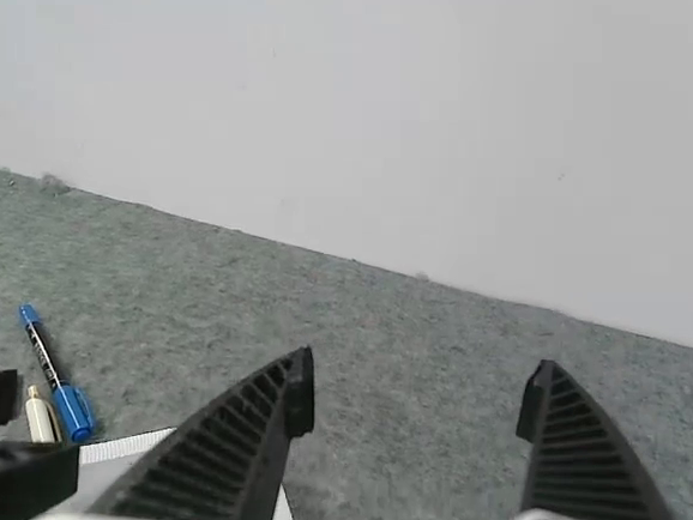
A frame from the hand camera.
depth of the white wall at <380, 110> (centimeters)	50.3
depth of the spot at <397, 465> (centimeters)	35.5
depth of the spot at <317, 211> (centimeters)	57.1
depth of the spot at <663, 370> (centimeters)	48.9
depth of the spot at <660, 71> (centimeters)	43.0
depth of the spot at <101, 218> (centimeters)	57.0
